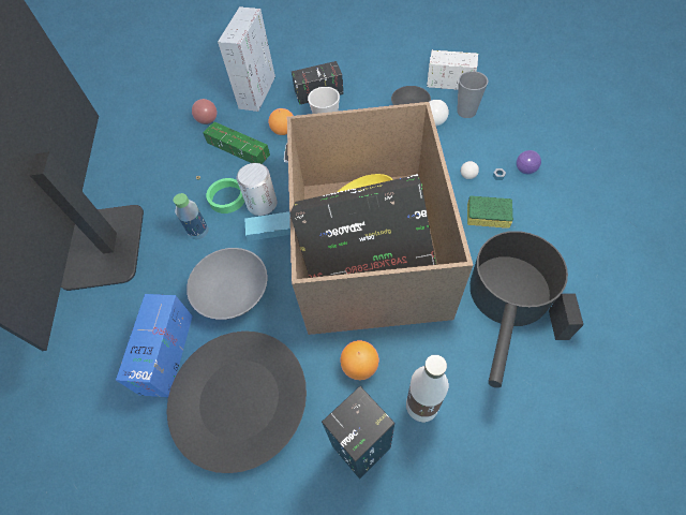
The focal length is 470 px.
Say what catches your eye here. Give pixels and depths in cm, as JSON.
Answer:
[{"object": "box", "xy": [359, 431], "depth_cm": 65.6}, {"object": "bowl", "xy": [409, 96], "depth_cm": 129.9}]

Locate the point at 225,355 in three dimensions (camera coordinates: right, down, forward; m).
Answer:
(-0.235, 0.196, 0.933)

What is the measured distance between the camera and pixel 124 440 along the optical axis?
868mm

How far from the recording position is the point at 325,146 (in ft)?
3.446

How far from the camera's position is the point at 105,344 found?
971mm

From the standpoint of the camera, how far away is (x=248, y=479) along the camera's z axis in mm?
821

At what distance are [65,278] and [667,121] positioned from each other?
4.998 feet

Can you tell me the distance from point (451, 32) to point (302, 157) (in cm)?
74.3

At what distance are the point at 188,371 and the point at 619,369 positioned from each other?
82.6 cm

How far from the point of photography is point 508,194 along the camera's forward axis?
3.650 feet

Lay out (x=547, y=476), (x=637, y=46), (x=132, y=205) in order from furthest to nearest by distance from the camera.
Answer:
(x=637, y=46) → (x=132, y=205) → (x=547, y=476)

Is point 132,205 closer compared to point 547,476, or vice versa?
point 547,476

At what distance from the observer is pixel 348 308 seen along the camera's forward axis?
0.867 m

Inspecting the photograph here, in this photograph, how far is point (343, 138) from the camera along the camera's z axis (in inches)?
40.77

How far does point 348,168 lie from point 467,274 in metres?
0.452

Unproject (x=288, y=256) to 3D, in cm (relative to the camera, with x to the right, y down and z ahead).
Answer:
(-12.3, -0.1, 105.7)

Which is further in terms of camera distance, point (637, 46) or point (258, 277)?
point (637, 46)

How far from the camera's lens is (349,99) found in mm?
1321
